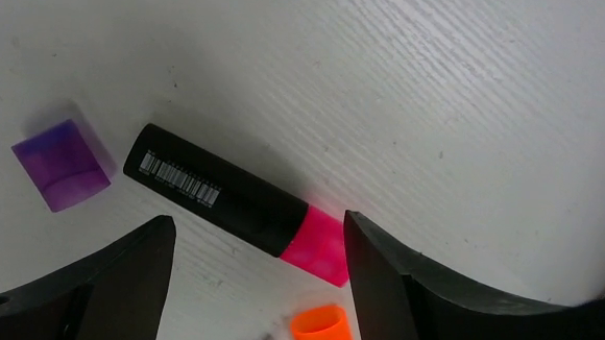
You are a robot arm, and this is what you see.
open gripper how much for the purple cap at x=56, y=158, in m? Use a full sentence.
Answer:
For the purple cap at x=56, y=158, the width is 0.025 m.
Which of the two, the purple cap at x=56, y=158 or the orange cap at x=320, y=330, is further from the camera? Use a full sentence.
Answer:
Looking at the purple cap at x=56, y=158 and the orange cap at x=320, y=330, the one further back is the orange cap.
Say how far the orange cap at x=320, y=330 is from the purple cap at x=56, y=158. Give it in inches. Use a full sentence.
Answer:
The straight-line distance between the orange cap at x=320, y=330 and the purple cap at x=56, y=158 is 5.4 in.
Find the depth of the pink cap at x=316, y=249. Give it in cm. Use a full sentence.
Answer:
The range from the camera to the pink cap at x=316, y=249 is 16.9 cm.
